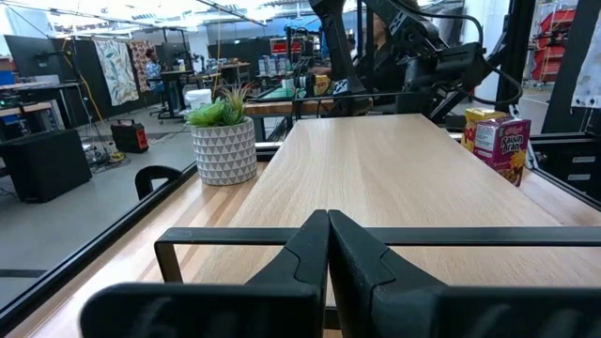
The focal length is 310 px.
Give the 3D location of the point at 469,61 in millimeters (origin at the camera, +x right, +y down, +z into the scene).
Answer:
(294, -194, 532)

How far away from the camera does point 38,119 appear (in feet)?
11.267

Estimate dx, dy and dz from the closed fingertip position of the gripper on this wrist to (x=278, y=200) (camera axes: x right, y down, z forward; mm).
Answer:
(-28, 2, 116)

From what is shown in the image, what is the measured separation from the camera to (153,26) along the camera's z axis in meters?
4.758

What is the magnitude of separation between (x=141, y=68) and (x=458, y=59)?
5.505 meters

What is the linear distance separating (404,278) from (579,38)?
427.1 cm

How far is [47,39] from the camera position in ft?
12.020

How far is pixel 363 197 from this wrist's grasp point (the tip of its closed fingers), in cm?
11.7

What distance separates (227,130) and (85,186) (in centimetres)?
355.0

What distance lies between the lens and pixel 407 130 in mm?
397

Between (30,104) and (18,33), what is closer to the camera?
(30,104)

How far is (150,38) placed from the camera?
494.2 centimetres

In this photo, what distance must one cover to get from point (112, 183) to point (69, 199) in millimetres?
432

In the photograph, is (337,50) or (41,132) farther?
(41,132)

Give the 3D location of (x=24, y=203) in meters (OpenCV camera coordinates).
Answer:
(-2.786, 0.320, 3.018)

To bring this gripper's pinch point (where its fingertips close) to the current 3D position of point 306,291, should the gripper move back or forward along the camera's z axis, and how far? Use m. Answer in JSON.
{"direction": "back", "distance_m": 0.075}

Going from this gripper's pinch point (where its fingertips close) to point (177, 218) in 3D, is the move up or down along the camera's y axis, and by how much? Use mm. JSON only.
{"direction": "down", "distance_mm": 63}

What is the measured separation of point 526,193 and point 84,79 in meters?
5.358

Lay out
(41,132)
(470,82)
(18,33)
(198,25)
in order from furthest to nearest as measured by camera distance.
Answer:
(198,25)
(18,33)
(41,132)
(470,82)

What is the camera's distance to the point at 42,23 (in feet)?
12.628

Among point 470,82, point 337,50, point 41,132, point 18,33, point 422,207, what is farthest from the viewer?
point 18,33

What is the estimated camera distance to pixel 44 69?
3670 mm

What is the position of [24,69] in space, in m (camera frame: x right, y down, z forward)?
(-3.229, -1.191, 3.502)

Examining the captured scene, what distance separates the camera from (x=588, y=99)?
321.7cm

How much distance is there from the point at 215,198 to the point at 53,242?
2402 mm

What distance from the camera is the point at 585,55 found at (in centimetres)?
301.7
